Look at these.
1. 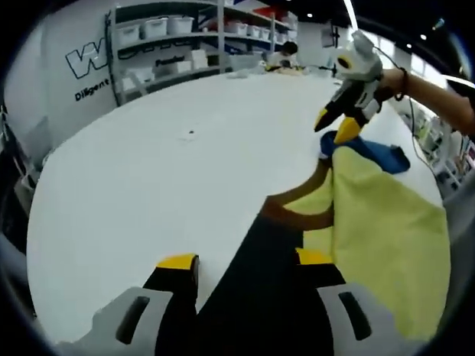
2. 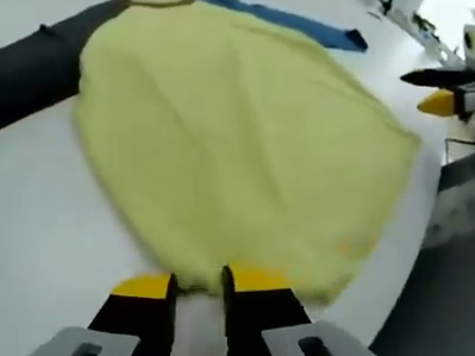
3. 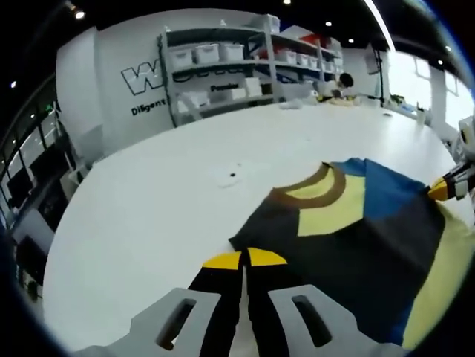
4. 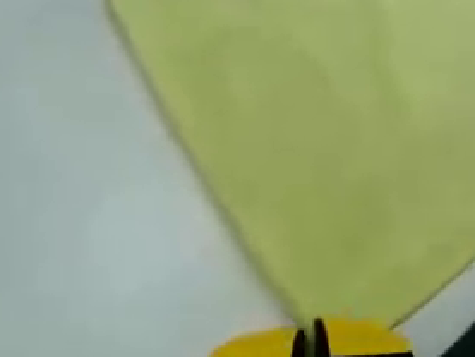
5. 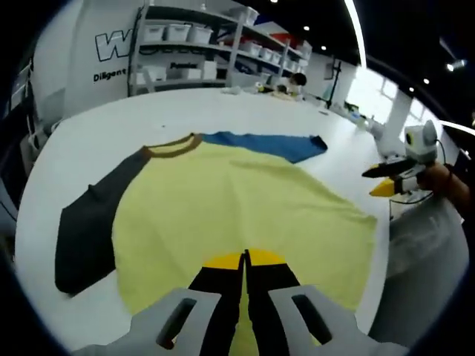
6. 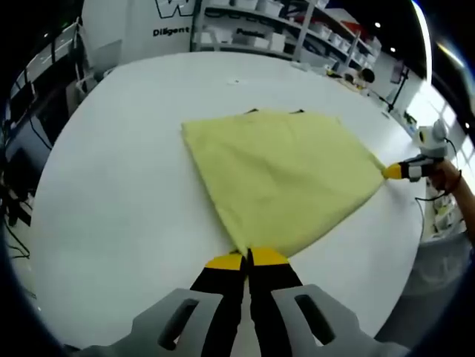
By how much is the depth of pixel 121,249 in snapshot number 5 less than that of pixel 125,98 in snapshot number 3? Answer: 1.453m
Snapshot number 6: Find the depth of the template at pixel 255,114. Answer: About 0.253m
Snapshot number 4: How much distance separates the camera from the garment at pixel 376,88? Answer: About 0.155m
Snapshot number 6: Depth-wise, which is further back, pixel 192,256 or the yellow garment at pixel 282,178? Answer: The yellow garment at pixel 282,178
